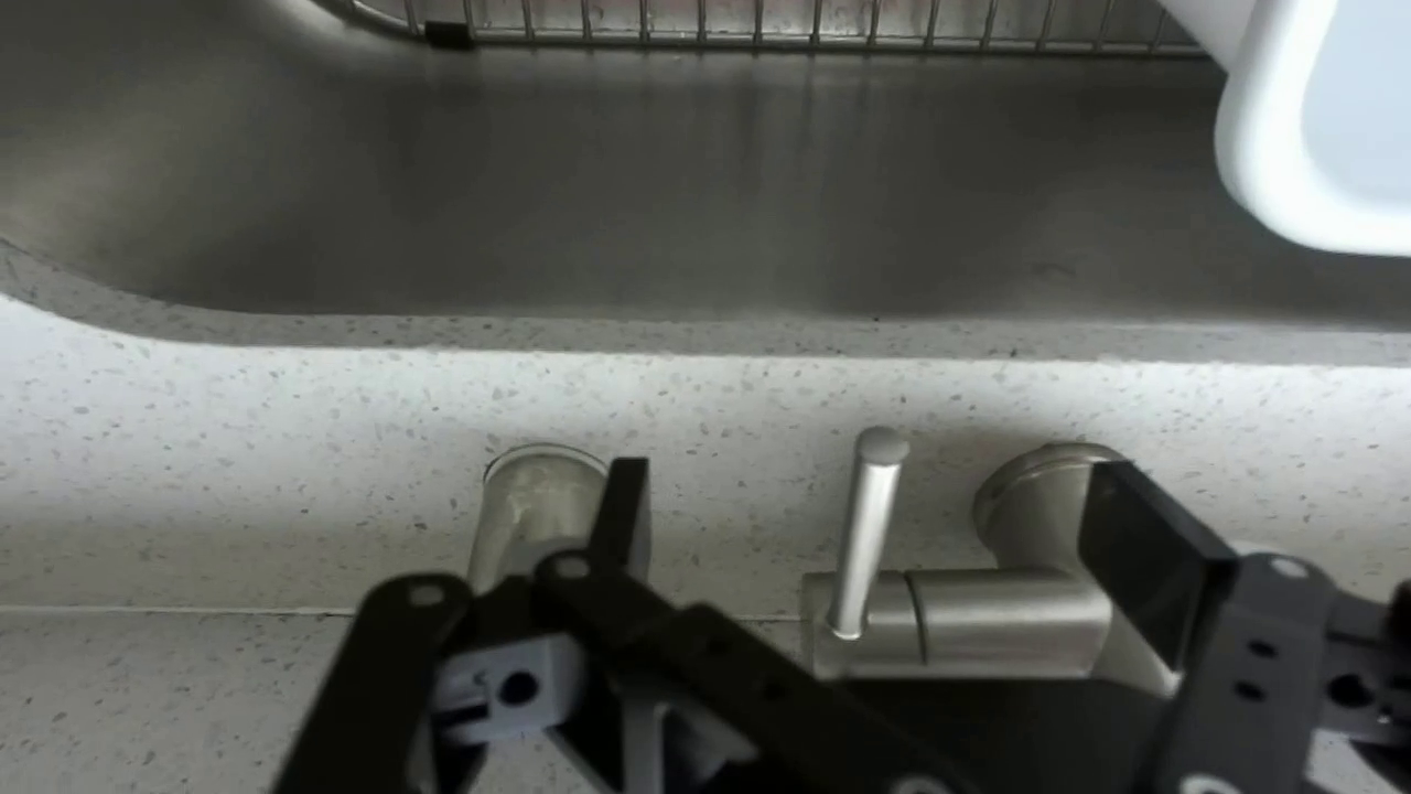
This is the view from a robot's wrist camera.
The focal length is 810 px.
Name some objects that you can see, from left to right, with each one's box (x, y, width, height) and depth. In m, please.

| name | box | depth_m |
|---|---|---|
| stainless steel sink | [0, 0, 1411, 329] | 0.309 |
| metal faucet | [800, 428, 375, 267] | 0.214 |
| white plastic container | [1162, 0, 249, 256] | 0.232 |

